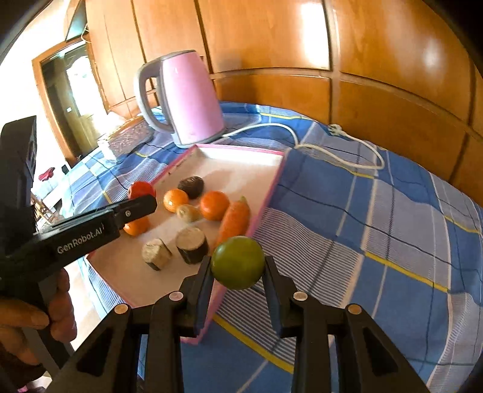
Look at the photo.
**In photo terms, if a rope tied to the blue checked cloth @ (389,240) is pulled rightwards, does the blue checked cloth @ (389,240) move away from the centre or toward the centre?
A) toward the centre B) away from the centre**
B) away from the centre

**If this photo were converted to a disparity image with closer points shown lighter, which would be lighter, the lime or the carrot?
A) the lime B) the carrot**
A) the lime

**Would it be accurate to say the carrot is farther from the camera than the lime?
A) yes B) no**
A) yes

